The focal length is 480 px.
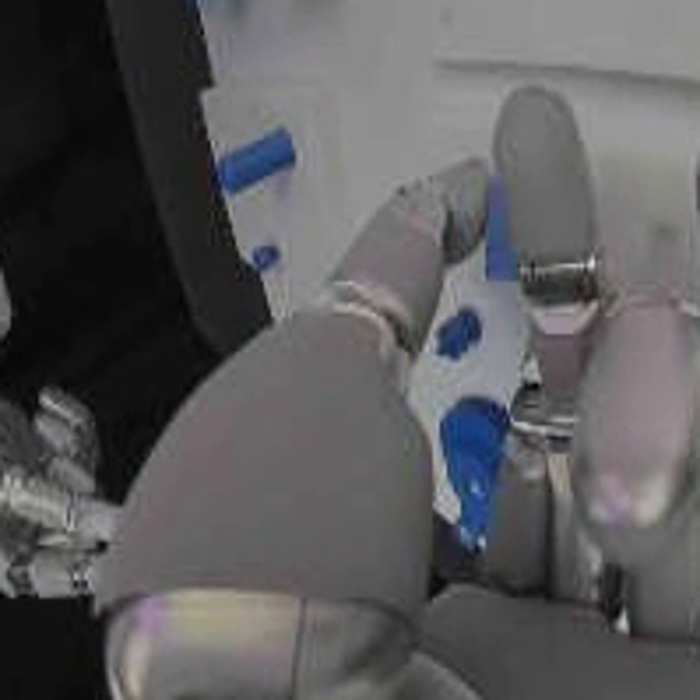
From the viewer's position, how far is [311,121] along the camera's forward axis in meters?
0.210

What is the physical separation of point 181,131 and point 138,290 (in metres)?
0.376

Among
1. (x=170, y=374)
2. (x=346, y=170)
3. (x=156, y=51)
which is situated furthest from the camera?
(x=170, y=374)

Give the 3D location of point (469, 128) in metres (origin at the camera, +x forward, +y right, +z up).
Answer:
(0.150, 0.038, 0.059)

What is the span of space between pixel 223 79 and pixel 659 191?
0.277 m

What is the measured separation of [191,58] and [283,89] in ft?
0.589

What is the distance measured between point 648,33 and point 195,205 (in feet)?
1.577

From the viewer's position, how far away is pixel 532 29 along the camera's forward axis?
111 millimetres

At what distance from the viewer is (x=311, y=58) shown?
0.684 ft

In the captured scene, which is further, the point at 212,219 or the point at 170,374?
the point at 170,374

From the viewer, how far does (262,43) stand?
24.0 cm

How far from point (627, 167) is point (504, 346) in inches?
3.46

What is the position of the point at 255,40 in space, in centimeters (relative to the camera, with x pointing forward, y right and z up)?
(24.4, -5.7, 13.3)

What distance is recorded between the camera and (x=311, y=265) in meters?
0.276

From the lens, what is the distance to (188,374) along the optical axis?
87.8cm

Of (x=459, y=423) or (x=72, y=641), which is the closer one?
(x=459, y=423)

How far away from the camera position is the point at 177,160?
494 mm

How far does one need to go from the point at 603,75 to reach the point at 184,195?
0.500 meters

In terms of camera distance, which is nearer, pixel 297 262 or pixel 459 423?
pixel 459 423

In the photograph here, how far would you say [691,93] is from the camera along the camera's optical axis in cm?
8.6

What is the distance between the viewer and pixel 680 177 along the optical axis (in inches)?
3.72

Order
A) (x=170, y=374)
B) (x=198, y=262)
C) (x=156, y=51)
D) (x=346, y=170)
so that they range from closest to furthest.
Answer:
(x=346, y=170)
(x=156, y=51)
(x=198, y=262)
(x=170, y=374)

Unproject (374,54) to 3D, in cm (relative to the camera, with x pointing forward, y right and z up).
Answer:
(17.3, 0.6, 9.1)
